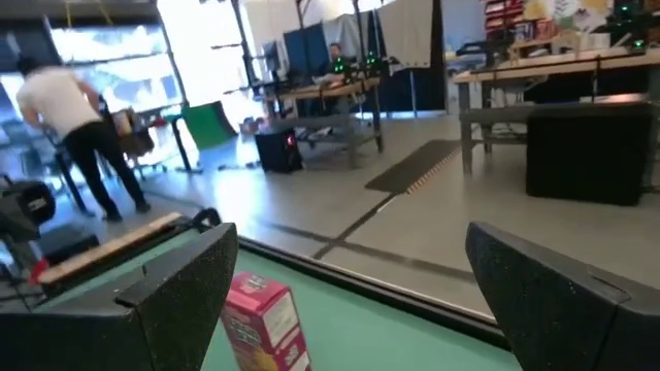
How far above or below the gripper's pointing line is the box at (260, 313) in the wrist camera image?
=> Roughly 15.8 cm down.
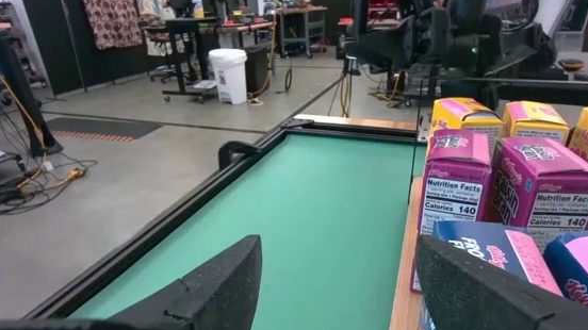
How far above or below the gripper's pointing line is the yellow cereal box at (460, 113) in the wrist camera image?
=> Roughly 1.5 cm up.
